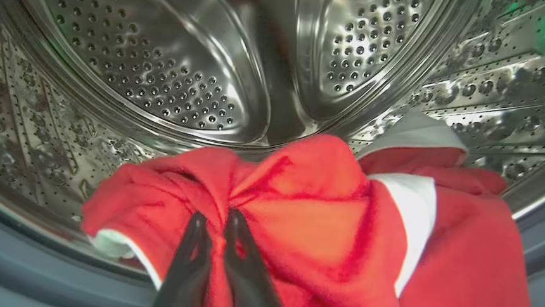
[request] how far away is the surface at (78, 48) from the camera in this shot
[a] 0.346 m
[b] 0.663 m
[c] 0.180 m
[reply] a
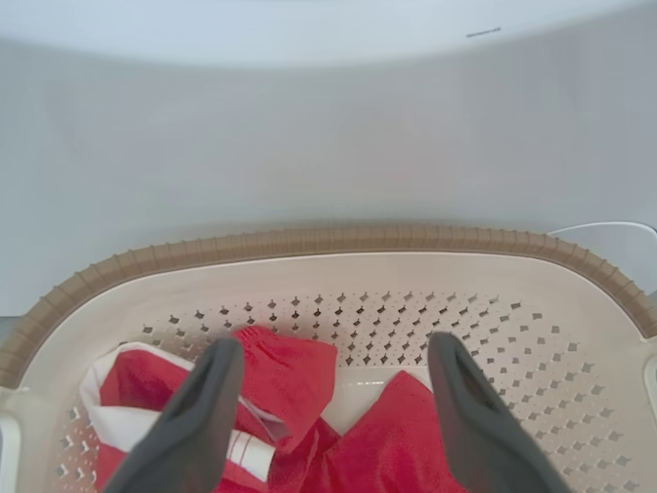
[request] how far away is the surface at (326, 416) from the camera in this shot
[a] 0.313 m
[b] 0.675 m
[reply] a
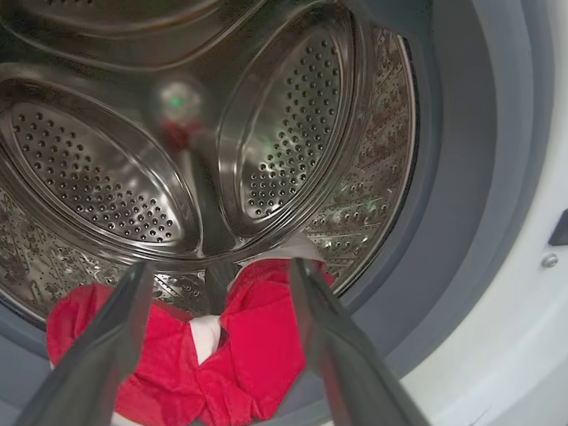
[request] how far away is the perforated steel drum seen at (97, 181) from the camera in this shot
[a] 0.461 m
[b] 0.218 m
[c] 0.974 m
[reply] a
